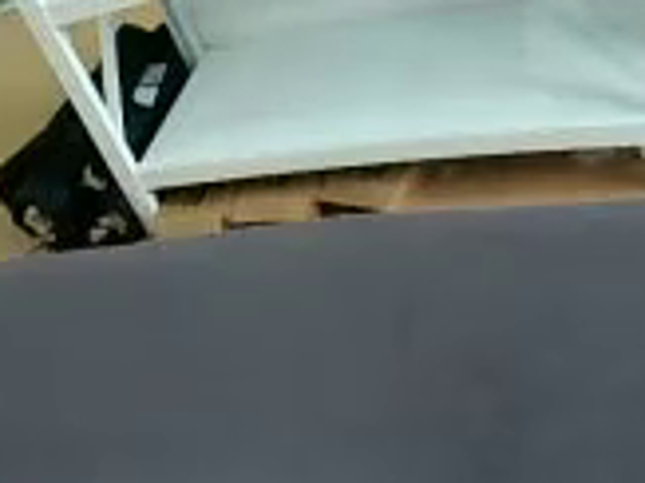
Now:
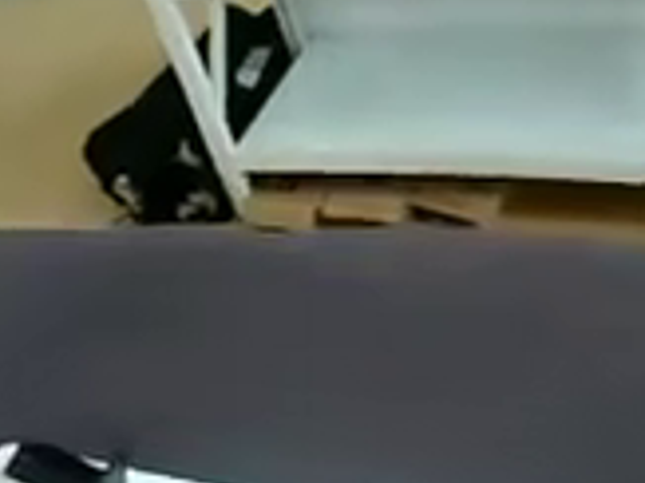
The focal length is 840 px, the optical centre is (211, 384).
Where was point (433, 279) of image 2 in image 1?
[237, 274]
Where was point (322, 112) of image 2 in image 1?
[222, 121]
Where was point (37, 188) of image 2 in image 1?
out of view
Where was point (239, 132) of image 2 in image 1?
[140, 151]
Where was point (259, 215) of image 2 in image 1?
[168, 230]
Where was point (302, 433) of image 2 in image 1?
[106, 444]
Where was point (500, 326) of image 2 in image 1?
[299, 313]
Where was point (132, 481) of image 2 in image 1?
out of view
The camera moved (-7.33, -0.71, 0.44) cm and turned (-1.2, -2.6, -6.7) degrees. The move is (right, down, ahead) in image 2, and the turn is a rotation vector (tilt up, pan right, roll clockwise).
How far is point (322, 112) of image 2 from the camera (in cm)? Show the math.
In image 1: (222, 121)
Lens distortion: too large to triangulate
Estimated depth ≈ 171.0 cm
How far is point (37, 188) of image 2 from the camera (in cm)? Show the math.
In image 1: out of view, so can't triangulate
Estimated depth ≈ 223.9 cm
